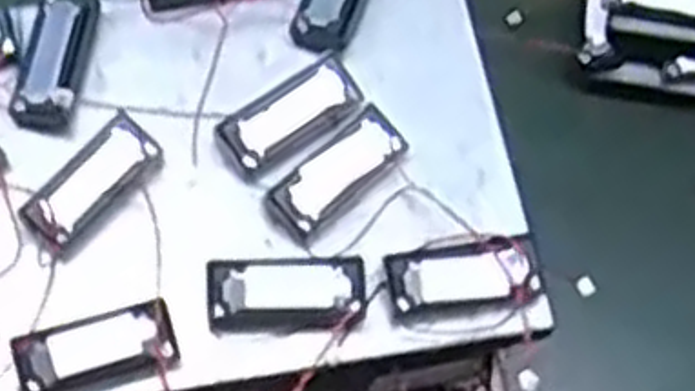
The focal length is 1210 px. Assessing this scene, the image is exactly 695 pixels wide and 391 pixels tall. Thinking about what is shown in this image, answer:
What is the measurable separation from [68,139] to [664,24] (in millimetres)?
159

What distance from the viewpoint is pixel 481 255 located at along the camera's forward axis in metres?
0.215

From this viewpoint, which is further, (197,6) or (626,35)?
(626,35)

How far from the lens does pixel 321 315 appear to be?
21.0cm

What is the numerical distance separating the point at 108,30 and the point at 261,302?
0.208 feet

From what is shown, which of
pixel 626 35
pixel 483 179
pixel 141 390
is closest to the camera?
pixel 141 390

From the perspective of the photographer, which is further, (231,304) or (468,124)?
(468,124)

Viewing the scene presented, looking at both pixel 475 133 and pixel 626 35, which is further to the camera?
pixel 626 35

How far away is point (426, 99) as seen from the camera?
0.765 ft

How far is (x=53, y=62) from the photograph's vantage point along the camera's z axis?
0.223 m

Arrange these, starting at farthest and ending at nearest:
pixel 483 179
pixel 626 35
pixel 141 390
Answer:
pixel 626 35 → pixel 483 179 → pixel 141 390

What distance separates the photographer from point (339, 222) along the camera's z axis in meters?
0.219

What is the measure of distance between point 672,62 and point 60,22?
0.162 m

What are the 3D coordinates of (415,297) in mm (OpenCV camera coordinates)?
(12, 18, 212)

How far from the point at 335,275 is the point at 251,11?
0.188 feet

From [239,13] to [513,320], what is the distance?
0.078 metres

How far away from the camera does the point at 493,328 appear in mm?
215

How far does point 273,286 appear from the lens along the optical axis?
209 mm

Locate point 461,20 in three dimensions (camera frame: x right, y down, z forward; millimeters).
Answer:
(22, -34, 243)

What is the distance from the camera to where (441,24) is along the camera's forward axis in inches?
9.48

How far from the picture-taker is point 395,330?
0.215 m

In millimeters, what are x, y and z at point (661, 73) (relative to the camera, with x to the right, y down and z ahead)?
(79, -31, 317)
